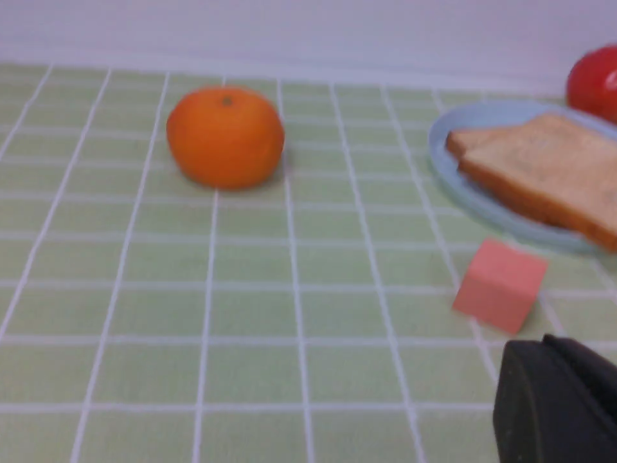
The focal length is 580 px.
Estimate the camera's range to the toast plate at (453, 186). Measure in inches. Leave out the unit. 15.4
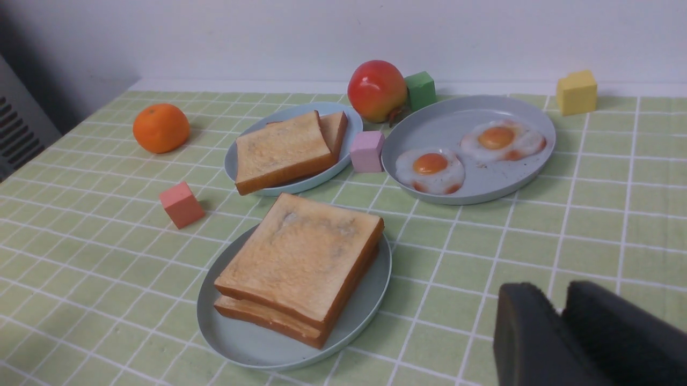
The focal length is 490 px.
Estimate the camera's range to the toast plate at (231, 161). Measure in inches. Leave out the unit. 25.1
